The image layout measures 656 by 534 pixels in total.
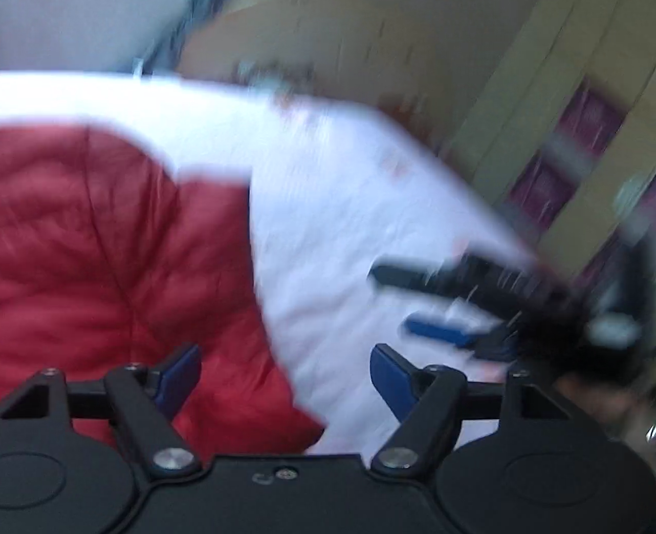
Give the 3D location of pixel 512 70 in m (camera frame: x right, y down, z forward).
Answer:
(1.350, -1.362, 2.221)

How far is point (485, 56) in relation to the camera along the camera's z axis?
2177mm

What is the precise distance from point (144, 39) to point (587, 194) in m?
2.569

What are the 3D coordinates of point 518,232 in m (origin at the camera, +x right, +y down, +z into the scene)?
(1.340, -0.229, 2.432)

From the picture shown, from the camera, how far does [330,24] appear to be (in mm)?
1503

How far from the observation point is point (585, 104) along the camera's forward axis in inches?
74.64

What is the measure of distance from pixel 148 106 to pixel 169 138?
0.376 feet

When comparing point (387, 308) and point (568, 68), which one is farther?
point (568, 68)

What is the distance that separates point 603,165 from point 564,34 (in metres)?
0.920

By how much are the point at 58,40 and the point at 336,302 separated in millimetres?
1455

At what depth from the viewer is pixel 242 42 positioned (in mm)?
1359

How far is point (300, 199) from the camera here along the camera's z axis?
1.618 ft

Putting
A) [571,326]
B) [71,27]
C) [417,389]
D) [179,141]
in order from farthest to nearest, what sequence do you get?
[71,27] > [179,141] > [571,326] > [417,389]

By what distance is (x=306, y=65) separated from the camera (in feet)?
5.282

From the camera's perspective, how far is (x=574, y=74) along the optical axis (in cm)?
189.5

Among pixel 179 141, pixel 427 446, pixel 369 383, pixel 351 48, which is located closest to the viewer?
pixel 427 446

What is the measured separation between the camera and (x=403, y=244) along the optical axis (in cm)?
52.8

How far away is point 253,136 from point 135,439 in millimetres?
578

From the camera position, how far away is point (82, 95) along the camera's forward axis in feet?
1.531

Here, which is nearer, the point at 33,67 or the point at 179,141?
the point at 179,141

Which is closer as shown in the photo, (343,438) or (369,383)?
(343,438)

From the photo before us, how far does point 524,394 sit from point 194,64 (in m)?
1.600

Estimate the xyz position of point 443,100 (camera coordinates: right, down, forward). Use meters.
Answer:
(0.789, -1.088, 2.291)
